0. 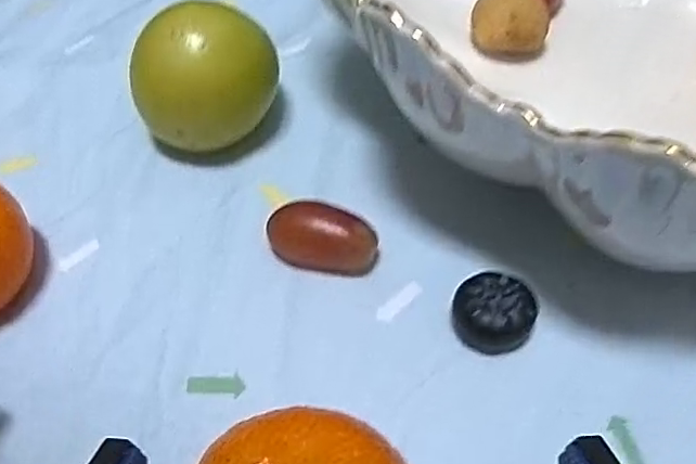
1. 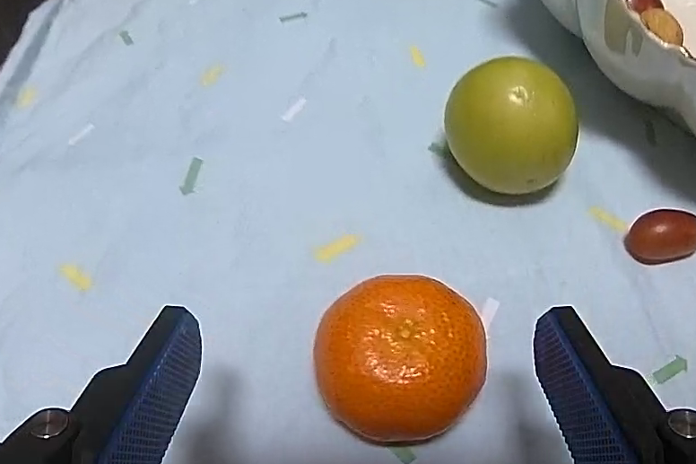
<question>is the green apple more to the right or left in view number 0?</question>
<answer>left</answer>
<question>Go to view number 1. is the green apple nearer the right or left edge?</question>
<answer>right</answer>
